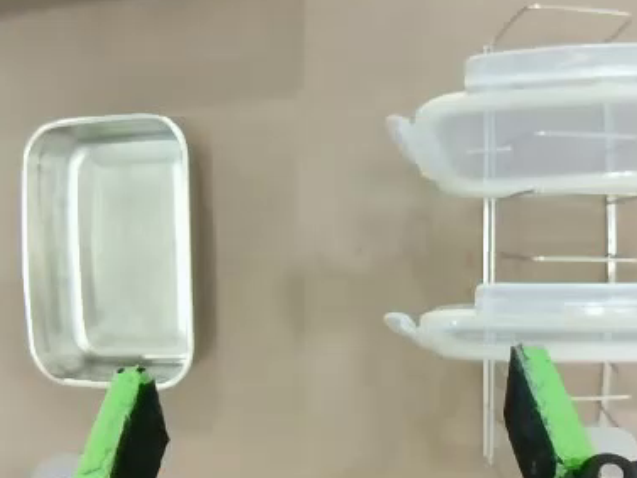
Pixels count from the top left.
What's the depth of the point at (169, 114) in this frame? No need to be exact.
45 centimetres

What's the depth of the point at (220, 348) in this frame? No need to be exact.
44 centimetres

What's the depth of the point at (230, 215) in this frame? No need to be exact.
44 centimetres

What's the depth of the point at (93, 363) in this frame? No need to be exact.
45 centimetres

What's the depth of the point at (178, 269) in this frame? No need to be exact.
44 centimetres

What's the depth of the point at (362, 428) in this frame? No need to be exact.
42 centimetres

